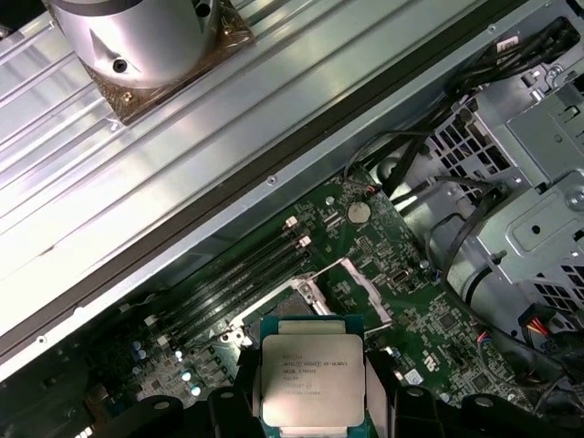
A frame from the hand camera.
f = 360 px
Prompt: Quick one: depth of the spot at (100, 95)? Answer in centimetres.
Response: 37.0 centimetres

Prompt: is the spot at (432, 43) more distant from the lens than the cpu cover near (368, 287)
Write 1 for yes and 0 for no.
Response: 0

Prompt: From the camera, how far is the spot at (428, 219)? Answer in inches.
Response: 13.3 inches

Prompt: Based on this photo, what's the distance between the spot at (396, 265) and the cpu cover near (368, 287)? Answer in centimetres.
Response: 3.3 centimetres

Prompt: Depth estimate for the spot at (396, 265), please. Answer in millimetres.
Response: 321 millimetres

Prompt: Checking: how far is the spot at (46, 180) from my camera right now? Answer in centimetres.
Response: 36.2 centimetres

